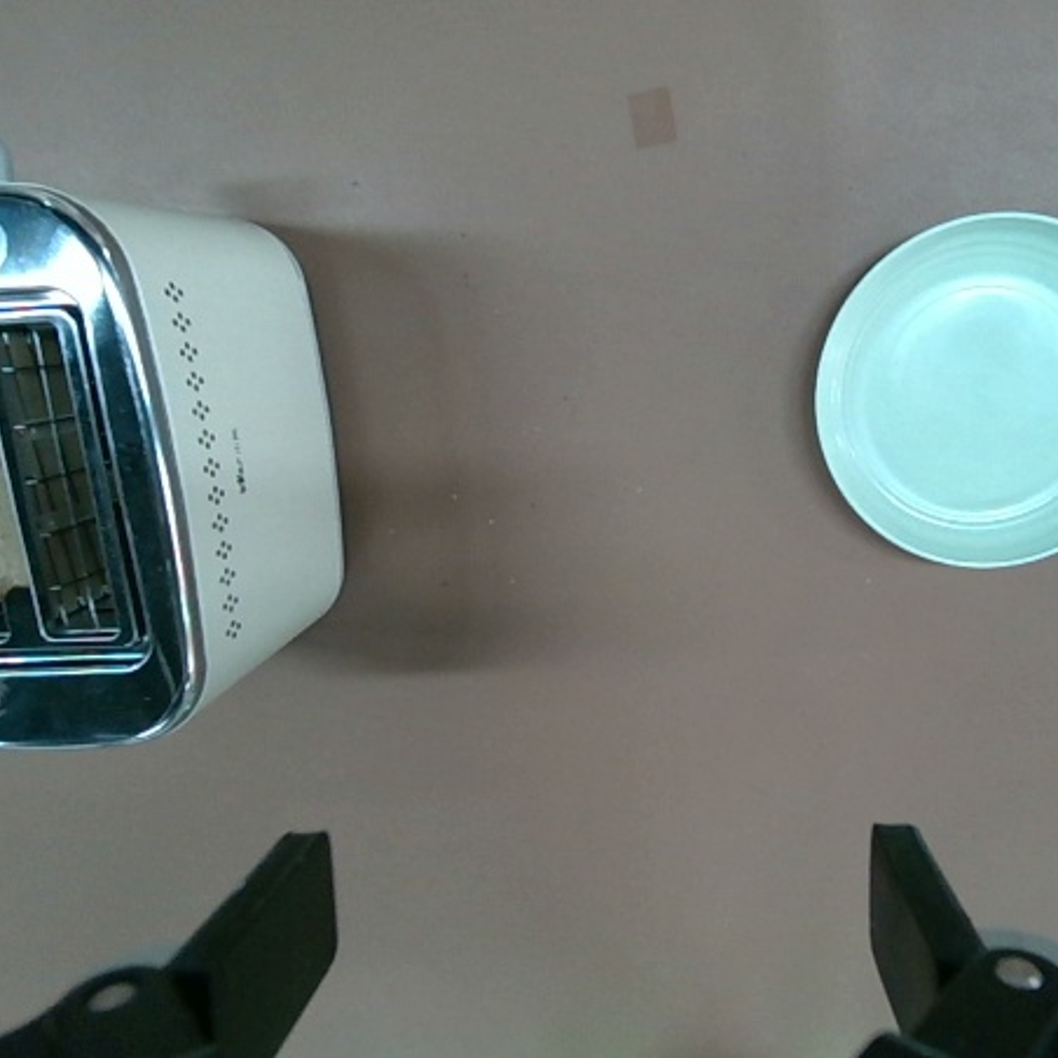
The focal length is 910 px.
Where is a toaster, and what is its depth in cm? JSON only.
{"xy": [134, 349], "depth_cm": 37.4}
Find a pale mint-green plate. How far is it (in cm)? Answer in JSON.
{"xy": [998, 389], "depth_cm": 52.2}
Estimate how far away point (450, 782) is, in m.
0.609
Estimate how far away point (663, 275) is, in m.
0.527
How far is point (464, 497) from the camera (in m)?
0.564
